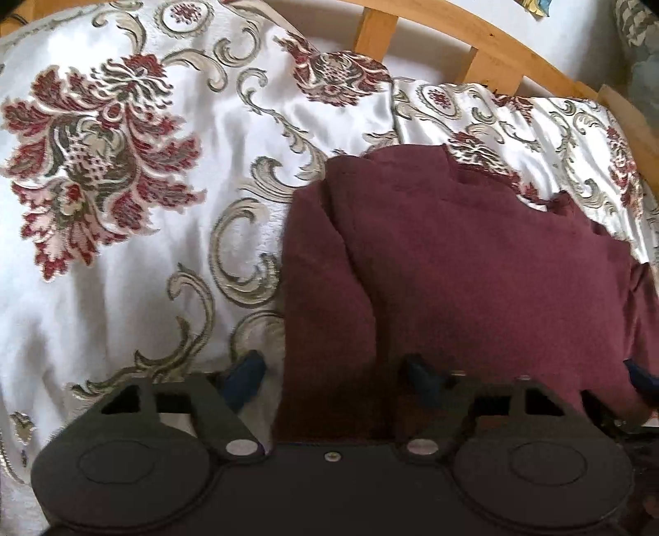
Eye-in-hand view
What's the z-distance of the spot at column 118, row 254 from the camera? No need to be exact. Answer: 0.14 m.
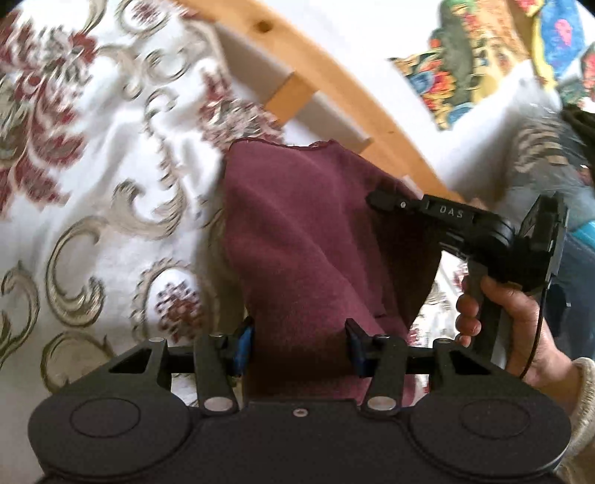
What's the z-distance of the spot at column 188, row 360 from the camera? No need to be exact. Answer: 0.09 m.
